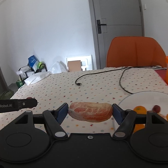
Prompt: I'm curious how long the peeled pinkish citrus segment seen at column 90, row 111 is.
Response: 5.7 centimetres

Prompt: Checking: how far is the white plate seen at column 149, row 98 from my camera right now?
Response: 25.5 centimetres

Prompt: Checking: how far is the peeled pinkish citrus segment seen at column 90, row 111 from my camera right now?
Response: 12.2 centimetres

